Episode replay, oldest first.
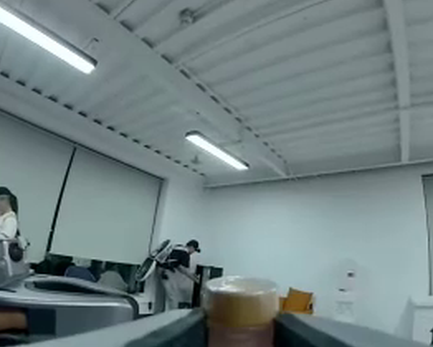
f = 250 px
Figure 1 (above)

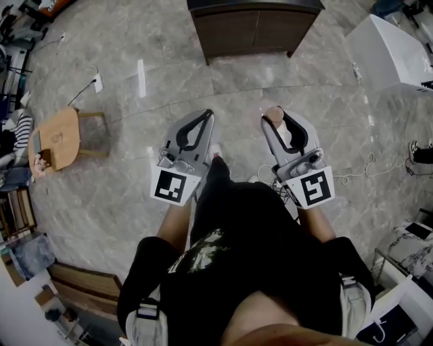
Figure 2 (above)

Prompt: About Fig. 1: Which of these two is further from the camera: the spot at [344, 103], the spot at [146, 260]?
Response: spot at [146, 260]

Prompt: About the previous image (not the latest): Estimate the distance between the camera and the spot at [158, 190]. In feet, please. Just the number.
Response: 18.2

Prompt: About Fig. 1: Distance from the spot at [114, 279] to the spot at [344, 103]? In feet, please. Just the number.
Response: 15.9

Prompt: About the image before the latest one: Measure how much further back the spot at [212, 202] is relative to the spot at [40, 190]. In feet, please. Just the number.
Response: 8.1

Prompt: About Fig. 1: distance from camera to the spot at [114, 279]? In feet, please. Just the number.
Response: 14.4

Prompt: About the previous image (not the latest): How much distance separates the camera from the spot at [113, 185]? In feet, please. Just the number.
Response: 15.5

